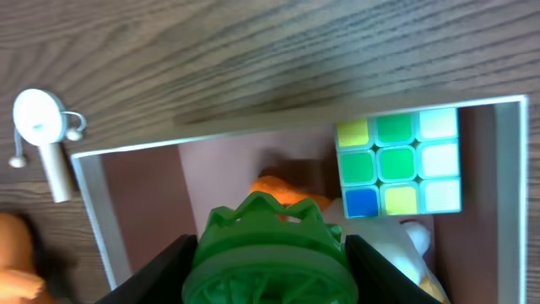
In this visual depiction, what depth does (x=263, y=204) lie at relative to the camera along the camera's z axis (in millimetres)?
92

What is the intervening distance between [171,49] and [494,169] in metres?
0.214

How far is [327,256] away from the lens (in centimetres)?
7.6

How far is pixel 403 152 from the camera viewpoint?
5.42 inches

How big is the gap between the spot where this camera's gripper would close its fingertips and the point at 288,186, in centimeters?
10.1

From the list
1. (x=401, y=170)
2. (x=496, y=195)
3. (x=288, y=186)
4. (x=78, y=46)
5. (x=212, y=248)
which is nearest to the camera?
(x=212, y=248)

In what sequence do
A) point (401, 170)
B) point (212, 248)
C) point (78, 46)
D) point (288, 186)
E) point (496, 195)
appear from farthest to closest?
point (78, 46), point (288, 186), point (401, 170), point (496, 195), point (212, 248)

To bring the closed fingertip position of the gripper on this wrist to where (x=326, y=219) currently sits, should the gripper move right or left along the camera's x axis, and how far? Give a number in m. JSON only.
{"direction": "right", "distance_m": 0.035}

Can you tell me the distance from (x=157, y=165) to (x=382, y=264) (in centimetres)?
16.9

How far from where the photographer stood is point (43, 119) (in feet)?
0.794

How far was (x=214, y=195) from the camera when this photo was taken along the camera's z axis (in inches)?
9.02

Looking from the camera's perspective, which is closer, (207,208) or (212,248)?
(212,248)

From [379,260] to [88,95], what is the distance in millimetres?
260

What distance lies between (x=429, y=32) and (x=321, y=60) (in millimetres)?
69

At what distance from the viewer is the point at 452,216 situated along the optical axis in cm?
16.1

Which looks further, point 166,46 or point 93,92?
point 93,92

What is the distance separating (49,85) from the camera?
244mm

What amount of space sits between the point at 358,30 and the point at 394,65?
33 mm

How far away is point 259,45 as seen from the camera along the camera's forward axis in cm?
19.6

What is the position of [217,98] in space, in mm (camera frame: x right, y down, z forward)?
(-39, -41, 212)

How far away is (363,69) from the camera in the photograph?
184mm

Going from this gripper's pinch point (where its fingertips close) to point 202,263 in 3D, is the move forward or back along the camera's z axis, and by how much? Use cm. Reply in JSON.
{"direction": "back", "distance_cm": 1.8}

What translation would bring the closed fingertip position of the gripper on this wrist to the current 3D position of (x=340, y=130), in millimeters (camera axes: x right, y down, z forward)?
(38, -45, 47)

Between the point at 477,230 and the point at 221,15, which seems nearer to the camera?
the point at 477,230

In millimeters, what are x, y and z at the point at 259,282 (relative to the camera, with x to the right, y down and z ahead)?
(-2, 35, 73)

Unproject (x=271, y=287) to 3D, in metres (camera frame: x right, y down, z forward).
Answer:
(0.001, 0.037, 0.074)

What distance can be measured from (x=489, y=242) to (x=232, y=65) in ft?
0.605
